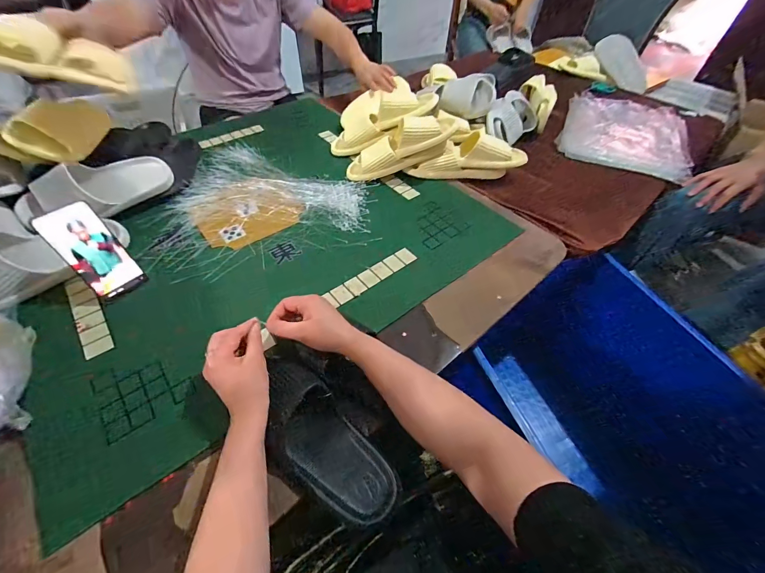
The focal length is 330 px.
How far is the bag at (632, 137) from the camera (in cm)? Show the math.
Edge pixels: (559, 132), (693, 164)
True size across the line of sight: about 38.9 cm
Size in the image = sqrt((693 - 559)^2 + (164 - 132)^2) = 138 px
Distance from the camera = focal length * true size / size in the image = 330 * 38.9 / 138 = 93.0 cm
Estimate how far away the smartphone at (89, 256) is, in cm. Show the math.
Edge pixels: (54, 210), (129, 290)
True size across the line of sight: about 17.8 cm
Size in the image = sqrt((129 - 54)^2 + (290 - 210)^2) = 110 px
Distance from the camera = focal length * true size / size in the image = 330 * 17.8 / 110 = 53.4 cm
